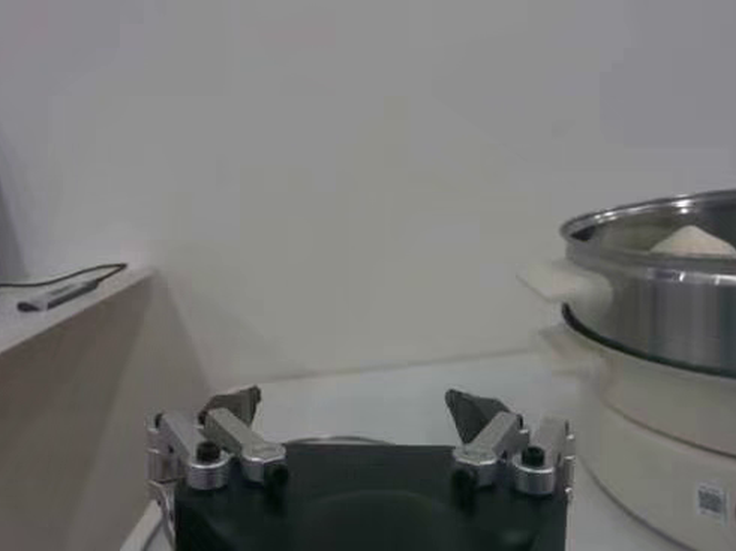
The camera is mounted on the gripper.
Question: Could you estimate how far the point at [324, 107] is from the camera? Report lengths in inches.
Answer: 25.9

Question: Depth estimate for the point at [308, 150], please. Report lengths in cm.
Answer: 67.0

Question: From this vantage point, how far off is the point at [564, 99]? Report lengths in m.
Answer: 0.645

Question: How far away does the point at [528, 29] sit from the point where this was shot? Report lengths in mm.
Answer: 630

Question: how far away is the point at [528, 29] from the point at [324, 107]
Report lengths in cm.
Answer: 27.4

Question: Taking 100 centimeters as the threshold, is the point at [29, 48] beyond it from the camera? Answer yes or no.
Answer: no

